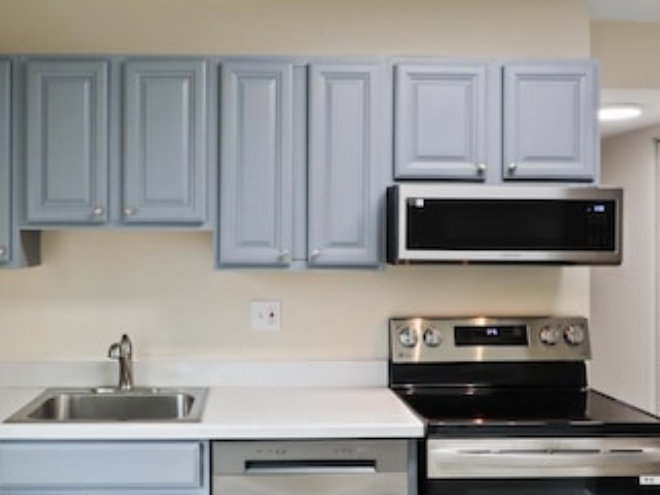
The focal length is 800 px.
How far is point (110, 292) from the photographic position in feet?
10.1

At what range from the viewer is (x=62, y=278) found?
3.05 metres

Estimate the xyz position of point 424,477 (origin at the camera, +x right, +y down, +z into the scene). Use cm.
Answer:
(29, 72, 254)

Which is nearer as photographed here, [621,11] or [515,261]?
[515,261]

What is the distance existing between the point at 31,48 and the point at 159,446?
1623mm

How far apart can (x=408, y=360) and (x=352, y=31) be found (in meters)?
1.30

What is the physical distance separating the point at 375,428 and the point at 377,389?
2.06ft

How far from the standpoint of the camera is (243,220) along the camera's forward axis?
112 inches

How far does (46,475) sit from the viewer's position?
2.40 metres

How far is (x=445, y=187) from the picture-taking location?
2.81 metres

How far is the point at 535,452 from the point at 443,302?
2.72 ft

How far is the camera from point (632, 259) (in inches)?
194

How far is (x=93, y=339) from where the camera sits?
3.05m

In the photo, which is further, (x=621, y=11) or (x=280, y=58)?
(x=621, y=11)

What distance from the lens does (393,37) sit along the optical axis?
3174mm

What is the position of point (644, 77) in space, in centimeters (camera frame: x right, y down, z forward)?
(135, -74, 365)

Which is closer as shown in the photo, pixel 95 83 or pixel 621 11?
pixel 95 83

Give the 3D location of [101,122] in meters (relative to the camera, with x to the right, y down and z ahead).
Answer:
(-0.80, -0.44, 2.76)

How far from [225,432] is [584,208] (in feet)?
4.80

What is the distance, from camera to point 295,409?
8.85 ft

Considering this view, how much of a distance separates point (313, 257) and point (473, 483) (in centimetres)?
92
